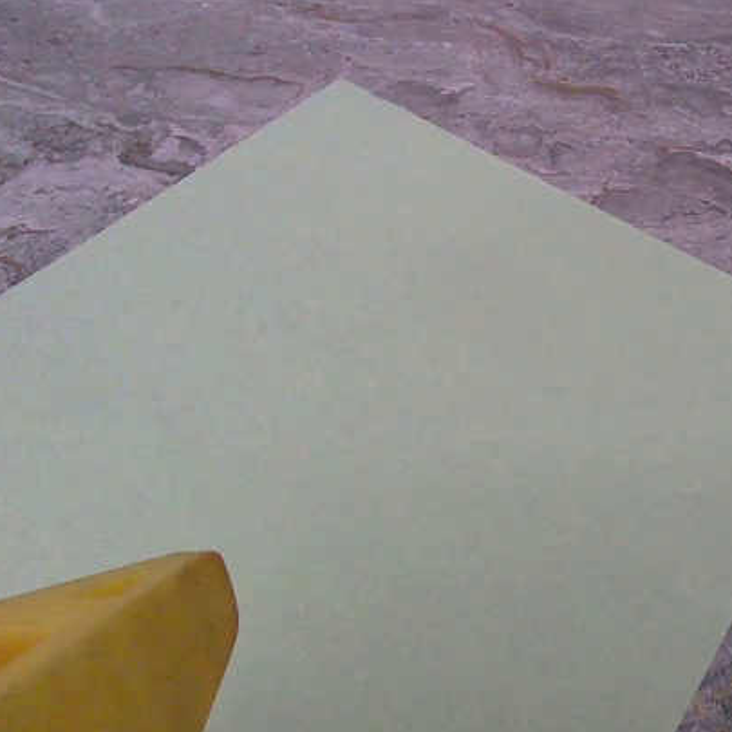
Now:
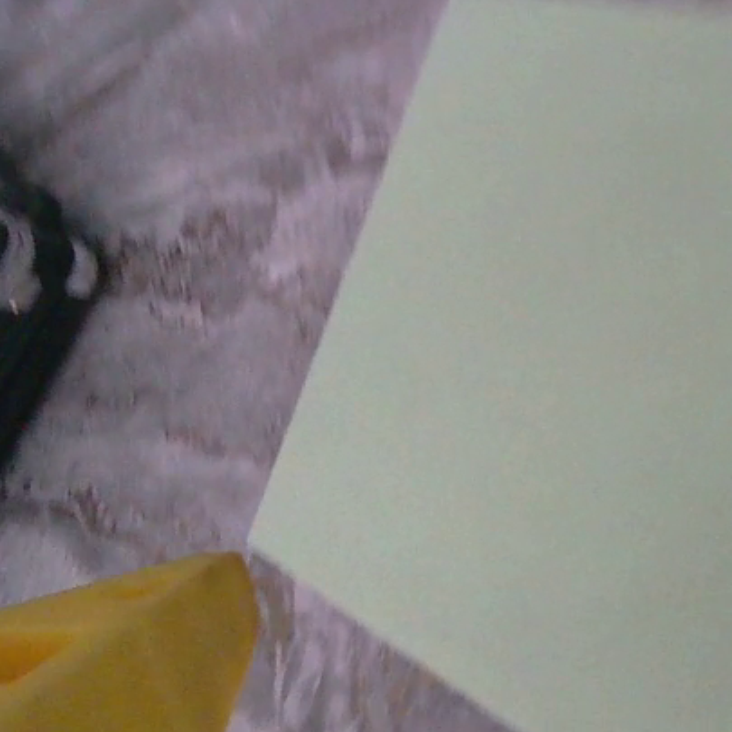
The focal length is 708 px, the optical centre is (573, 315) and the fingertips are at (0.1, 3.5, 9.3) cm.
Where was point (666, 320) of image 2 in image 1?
[417, 397]
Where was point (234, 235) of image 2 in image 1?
out of view
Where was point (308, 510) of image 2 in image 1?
out of view
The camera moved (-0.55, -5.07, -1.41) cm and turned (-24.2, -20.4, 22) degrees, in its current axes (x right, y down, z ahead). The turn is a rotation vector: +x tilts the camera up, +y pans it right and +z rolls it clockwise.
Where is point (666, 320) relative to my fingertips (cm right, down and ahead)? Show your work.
Match in image 1: (417, 397)
Lens distortion: small
With the camera's turn undone = (417, 397) rotated by (24.2, 20.4, -22) degrees = (652, 101)
Parallax in y = 101 - 320 = -219 px
Pixels from centre = 101 - 315 = -214 px
Depth = (focal length × move down - pixels from centre × move ahead) / parallax = (708 × (-5.07) - (-214) × (-1.41)) / (-219) = (-3589.56 - 301.74) / (-219) = -3891.3 / (-219) = 17.8 cm
Right of the camera = (x - centre x) × depth / focal length = (666 - 573) × 17.8 / 708 = 2.3 cm
Down from the camera = (y - centre y) × depth / focal length = (320 - 315) × 17.8 / 708 = 0.1 cm
From the fingertips = (right, down, depth) - fingertips = (2.3, 0.1, 17.8) - (0.1, 3.5, 9.3) = (2.2, -3.4, 8.5) cm
If I closed now, would that point be between the fingertips? no
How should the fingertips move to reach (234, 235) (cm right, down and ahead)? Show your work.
Match in image 1: out of view, so can't triangulate
Estimated depth ≈ 25.7 cm
Right of the camera = (x - centre x) × depth / focal length = (234 - 573) × 25.7 / 708 = -12.3 cm
Down from the camera = (y - centre y) × depth / focal length = (235 - 315) × 25.7 / 708 = -2.9 cm
From the fingertips = (right, down, depth) - fingertips = (-12.3, -2.9, 25.7) - (0.1, 3.5, 9.3) = (-12.4, -6.4, 16.4) cm
If I closed now, would that point be between the fingertips? no
